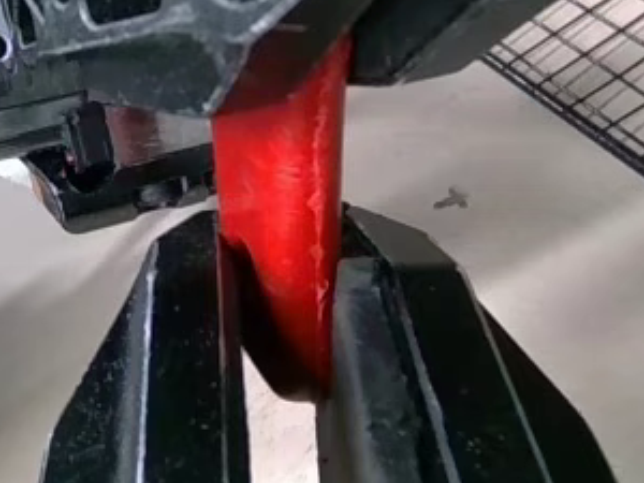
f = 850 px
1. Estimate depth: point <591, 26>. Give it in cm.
24.9 centimetres
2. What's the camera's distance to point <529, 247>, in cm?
21.6 centimetres
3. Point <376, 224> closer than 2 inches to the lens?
no
